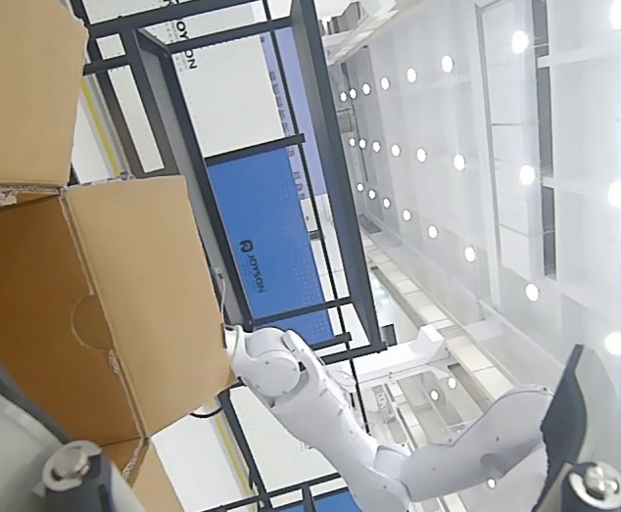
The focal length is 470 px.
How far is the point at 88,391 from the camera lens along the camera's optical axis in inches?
16.74

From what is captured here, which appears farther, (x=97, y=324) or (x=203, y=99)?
(x=203, y=99)

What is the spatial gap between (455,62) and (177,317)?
26.055 ft

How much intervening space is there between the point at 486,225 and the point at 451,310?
5.352ft

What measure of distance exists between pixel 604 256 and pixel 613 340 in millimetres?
1024

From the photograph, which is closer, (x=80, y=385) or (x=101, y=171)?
(x=80, y=385)

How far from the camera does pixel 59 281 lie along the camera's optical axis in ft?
1.367

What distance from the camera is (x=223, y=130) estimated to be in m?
2.990

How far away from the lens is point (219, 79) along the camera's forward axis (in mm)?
2915

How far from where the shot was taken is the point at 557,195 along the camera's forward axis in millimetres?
6000

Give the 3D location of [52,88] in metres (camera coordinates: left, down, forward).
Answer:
(0.177, -0.114, 0.348)

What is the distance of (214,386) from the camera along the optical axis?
0.508 metres

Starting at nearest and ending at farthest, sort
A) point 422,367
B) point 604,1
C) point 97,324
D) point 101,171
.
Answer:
point 97,324 → point 101,171 → point 604,1 → point 422,367

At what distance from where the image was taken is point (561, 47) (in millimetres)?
5684

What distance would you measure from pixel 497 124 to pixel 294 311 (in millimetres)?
6433

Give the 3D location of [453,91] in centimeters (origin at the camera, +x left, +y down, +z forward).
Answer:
(-223.2, -254.4, 754.5)

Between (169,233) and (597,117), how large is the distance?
617.7 centimetres

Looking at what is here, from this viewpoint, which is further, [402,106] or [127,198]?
[402,106]

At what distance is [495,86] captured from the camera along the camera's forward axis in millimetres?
6845

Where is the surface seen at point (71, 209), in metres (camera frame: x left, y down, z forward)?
(0.199, -0.038, 0.412)

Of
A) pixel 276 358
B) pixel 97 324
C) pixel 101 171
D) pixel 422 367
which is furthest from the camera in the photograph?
pixel 422 367

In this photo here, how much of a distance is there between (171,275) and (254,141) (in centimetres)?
264.8

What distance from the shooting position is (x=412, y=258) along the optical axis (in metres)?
8.727
